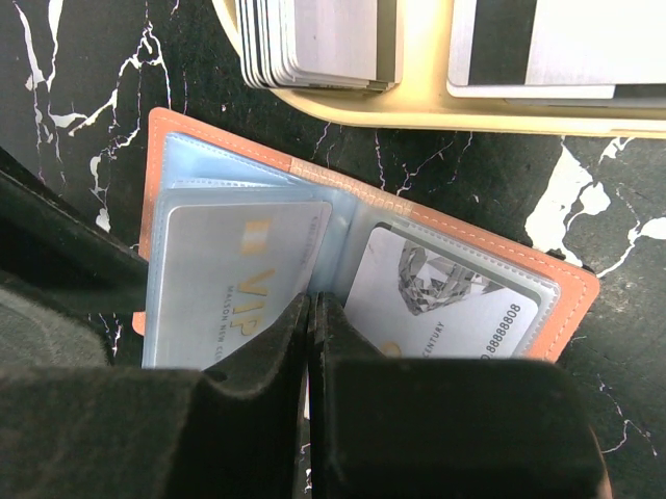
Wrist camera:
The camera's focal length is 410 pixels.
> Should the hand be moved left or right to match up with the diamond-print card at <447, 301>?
right
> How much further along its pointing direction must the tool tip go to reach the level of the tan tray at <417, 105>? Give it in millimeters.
21
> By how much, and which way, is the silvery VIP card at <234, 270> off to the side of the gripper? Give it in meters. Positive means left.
+0.023
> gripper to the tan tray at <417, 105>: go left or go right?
right
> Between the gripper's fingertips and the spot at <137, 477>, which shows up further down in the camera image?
the spot at <137, 477>
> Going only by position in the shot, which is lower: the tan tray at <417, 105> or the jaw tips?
the jaw tips
